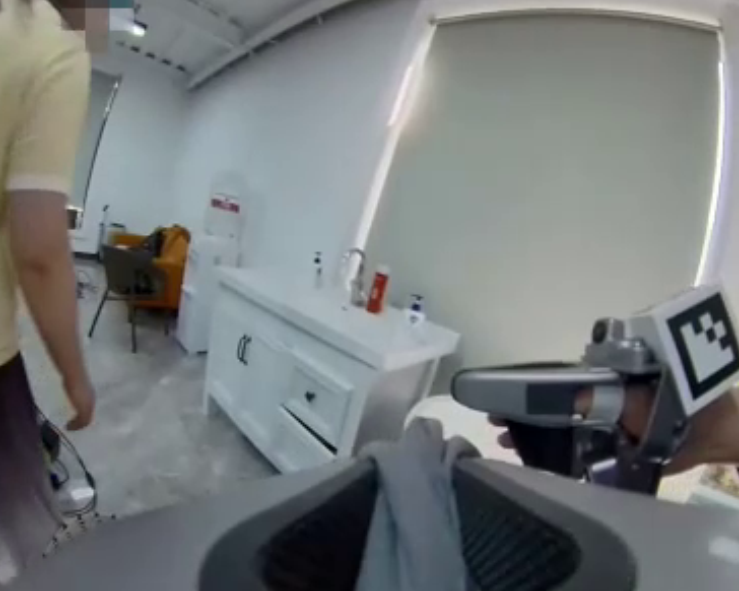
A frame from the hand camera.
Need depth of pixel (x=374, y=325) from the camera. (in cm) 105.5 centimeters
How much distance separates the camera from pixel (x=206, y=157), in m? 2.950 meters
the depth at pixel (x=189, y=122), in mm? 3568 millimeters
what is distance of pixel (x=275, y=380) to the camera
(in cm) 105.5 centimeters
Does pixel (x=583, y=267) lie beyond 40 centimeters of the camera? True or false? true
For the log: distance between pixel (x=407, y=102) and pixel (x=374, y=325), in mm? 1315 millimeters
